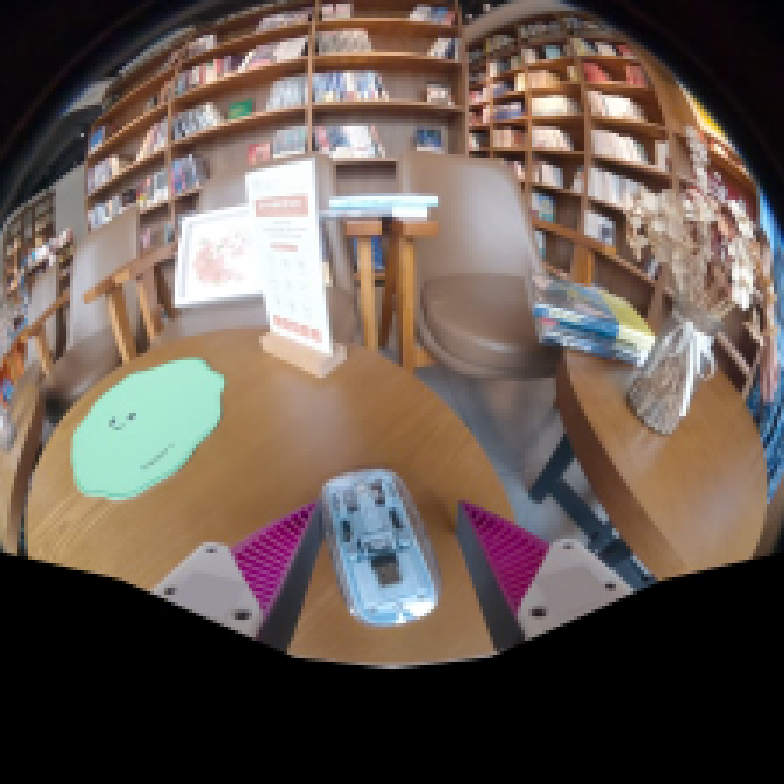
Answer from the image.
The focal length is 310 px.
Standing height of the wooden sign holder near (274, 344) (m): 0.017
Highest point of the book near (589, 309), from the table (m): 0.051
